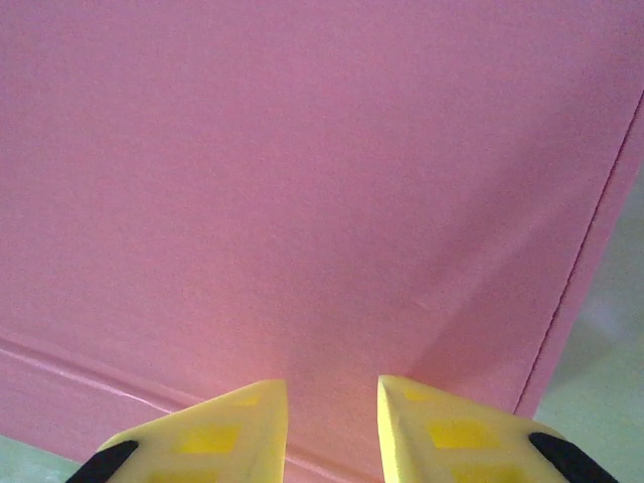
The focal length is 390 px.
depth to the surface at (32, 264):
139 millimeters.
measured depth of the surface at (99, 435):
138 millimeters.
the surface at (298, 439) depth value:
125 millimeters.
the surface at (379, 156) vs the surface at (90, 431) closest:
The surface at (379, 156).
